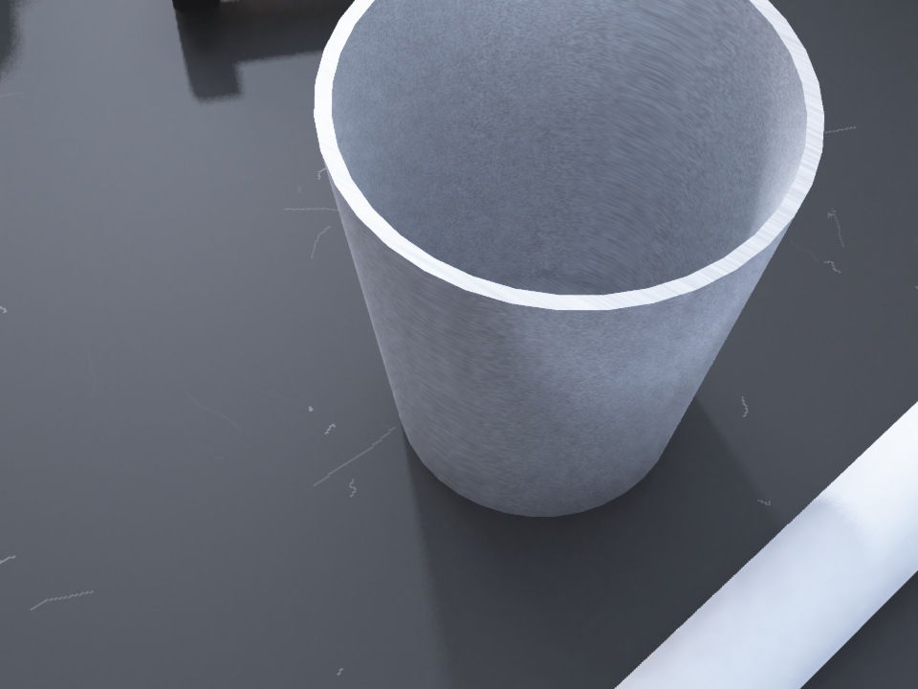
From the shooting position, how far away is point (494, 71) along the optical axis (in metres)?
0.353

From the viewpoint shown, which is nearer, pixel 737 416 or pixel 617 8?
pixel 617 8

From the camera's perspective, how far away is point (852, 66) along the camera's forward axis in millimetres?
445

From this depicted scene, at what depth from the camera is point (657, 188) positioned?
1.205ft

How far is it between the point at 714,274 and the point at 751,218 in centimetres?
5.1

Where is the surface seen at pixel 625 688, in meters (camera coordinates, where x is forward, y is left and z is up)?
(0.330, -0.032, -0.066)

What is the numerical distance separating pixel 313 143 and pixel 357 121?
0.104m

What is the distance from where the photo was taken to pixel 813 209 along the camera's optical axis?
16.53 inches

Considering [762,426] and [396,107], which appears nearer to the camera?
[396,107]

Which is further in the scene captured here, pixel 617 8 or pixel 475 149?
pixel 475 149

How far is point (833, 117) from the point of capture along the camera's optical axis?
1.429 feet

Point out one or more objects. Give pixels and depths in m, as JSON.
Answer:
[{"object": "cup", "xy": [559, 205], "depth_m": 0.384}]

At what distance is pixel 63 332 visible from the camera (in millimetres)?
396

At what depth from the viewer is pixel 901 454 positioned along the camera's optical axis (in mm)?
355

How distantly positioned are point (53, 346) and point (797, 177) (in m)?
0.182

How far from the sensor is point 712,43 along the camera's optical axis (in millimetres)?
333

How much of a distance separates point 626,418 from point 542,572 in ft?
0.170

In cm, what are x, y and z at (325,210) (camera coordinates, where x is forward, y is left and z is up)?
(41.7, 3.2, 3.2)
